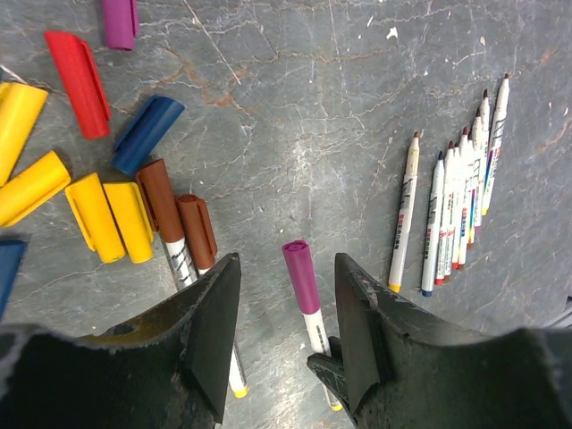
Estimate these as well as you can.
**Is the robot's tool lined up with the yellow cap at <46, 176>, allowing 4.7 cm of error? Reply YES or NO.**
NO

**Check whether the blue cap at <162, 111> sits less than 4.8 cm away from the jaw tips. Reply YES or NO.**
NO

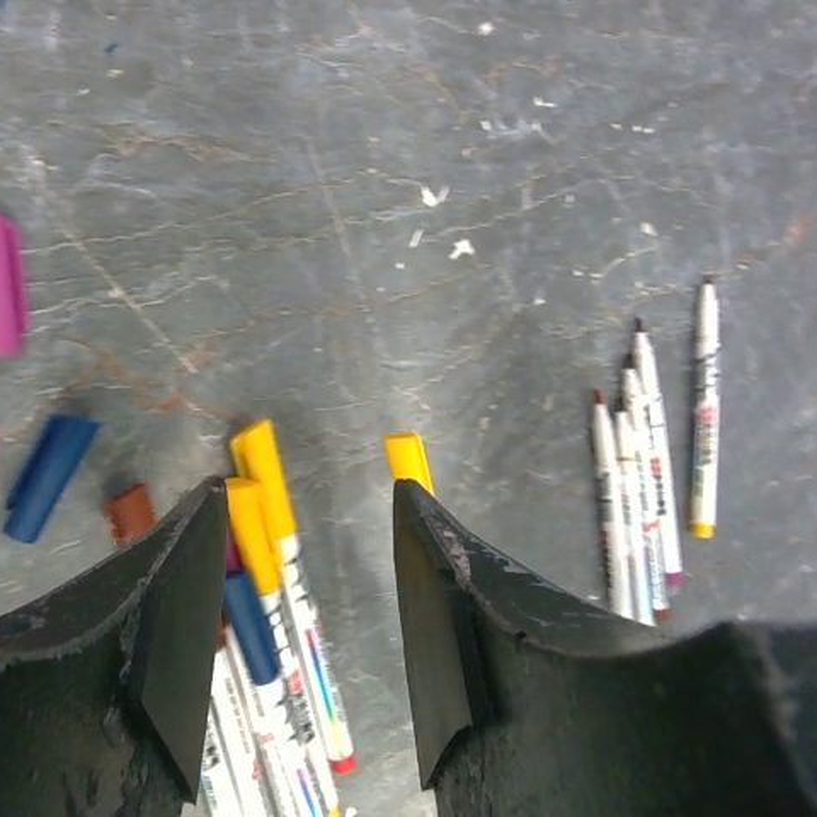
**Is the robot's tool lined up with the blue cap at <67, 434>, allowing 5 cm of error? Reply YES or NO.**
NO

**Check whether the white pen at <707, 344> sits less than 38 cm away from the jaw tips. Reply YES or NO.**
YES

